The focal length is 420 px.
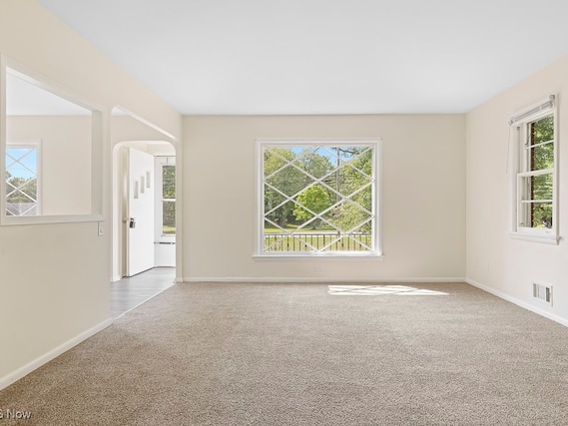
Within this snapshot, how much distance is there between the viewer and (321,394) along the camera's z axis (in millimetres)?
2374

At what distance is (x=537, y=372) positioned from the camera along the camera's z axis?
8.73 ft

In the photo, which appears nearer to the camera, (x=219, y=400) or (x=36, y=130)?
(x=219, y=400)

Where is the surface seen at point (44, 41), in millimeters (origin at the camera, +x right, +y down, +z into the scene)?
(-1653, -1186, 2972)

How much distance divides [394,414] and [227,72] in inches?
137

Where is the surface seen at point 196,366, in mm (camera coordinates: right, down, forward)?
(-583, 1021, 2831)

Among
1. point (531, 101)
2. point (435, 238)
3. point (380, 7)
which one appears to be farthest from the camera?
point (435, 238)

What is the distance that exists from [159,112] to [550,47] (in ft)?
13.7

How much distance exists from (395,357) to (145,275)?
504 centimetres

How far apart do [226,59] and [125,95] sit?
1.11m

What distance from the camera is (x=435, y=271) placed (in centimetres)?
610

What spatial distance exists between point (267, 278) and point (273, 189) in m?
1.34

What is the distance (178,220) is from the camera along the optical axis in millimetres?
6208

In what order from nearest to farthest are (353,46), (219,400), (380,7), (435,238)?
(219,400), (380,7), (353,46), (435,238)

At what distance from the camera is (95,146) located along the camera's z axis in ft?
12.2

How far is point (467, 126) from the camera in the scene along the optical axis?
604cm

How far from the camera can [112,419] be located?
6.99 ft

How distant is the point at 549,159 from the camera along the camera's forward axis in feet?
14.0

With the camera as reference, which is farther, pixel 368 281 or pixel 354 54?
pixel 368 281

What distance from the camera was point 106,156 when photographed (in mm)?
3810

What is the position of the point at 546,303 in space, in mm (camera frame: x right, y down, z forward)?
(2578, 892, 4091)

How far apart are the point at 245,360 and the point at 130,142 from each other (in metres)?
4.85

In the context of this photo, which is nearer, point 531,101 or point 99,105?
point 99,105
